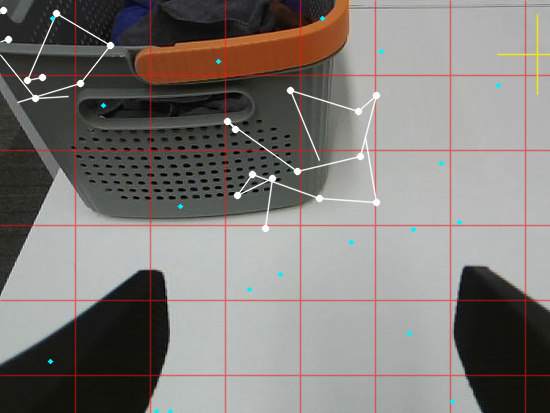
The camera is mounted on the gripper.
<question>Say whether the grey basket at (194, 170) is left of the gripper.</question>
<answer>yes</answer>
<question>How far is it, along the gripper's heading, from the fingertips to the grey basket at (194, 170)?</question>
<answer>around 27.1 cm</answer>
